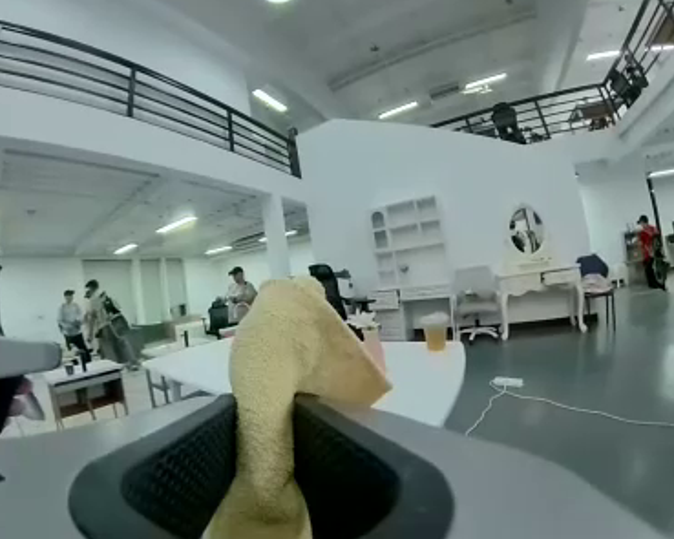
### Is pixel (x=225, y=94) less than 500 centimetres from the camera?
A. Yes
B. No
A

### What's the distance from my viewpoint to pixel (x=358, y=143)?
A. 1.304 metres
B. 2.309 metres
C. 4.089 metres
C

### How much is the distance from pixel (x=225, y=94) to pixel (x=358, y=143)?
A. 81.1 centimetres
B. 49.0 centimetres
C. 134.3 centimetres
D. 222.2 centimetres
D

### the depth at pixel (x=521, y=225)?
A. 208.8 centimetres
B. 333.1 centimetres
B

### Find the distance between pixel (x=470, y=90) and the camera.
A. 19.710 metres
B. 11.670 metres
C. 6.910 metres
C

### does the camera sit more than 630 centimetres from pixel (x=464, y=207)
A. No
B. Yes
A

